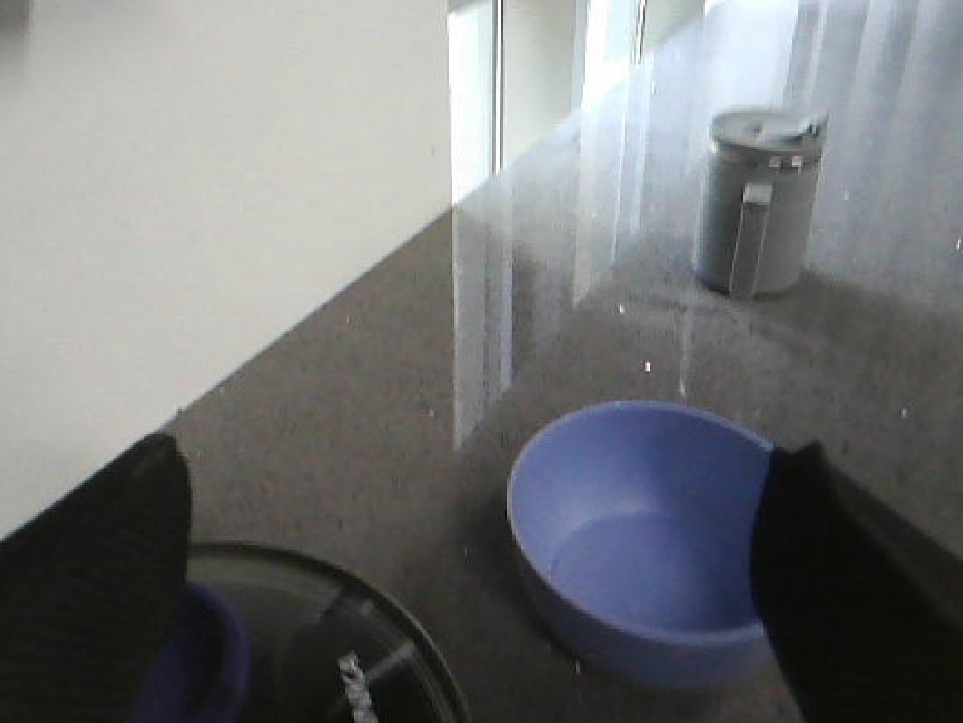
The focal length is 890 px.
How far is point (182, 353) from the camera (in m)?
0.567
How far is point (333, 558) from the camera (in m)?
0.475
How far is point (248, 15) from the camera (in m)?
0.546
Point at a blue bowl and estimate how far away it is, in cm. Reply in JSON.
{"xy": [633, 496], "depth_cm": 49.8}
